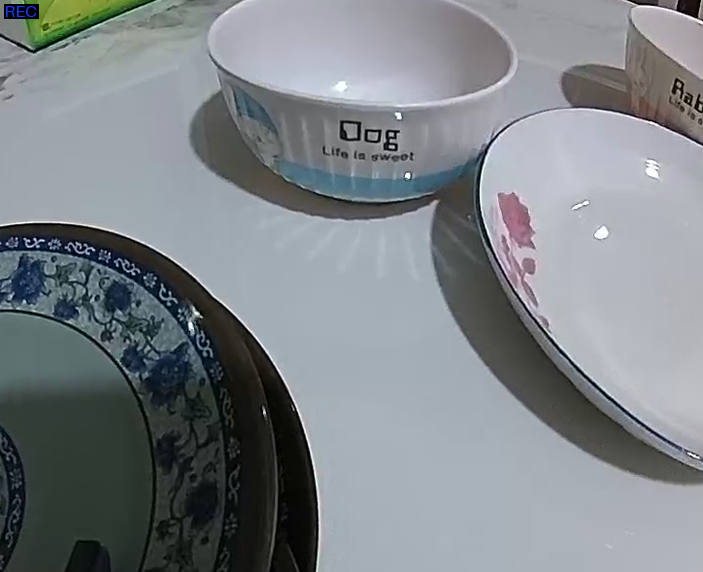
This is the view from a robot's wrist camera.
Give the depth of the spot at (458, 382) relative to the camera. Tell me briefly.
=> It's roughly 0.183m from the lens.
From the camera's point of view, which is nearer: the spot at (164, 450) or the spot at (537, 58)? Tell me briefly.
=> the spot at (164, 450)
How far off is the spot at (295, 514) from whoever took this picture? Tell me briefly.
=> Roughly 0.125m from the viewpoint.
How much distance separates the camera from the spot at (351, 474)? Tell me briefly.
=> Roughly 0.160m.
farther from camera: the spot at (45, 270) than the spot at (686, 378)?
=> no
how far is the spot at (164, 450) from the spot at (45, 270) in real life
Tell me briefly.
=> approx 0.075m
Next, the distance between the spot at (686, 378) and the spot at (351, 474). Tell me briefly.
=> ~0.130m
